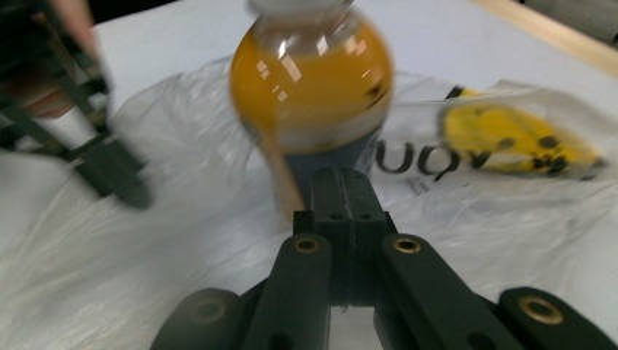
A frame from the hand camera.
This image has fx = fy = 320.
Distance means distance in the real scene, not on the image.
measured distance the spot at pixel (455, 32) to the spot at pixel (184, 255) - 33 centimeters.
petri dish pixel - Petri dish not found.
pixel of the bottle - (314, 80)
the spot at pixel (306, 231) depth (from camera) - 9 centimeters.
